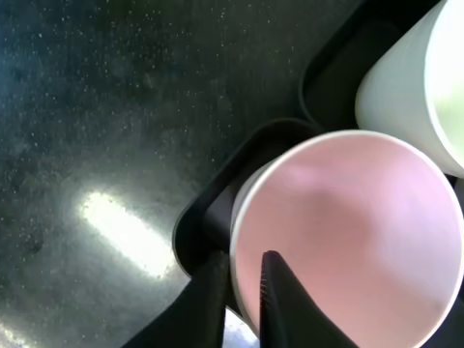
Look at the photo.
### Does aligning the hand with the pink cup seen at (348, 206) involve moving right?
yes

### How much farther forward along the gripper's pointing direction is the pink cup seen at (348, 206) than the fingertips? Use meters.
Looks like 0.043 m.

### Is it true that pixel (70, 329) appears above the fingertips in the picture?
No.

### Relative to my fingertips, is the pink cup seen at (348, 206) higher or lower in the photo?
The pink cup seen at (348, 206) is higher in the photo.

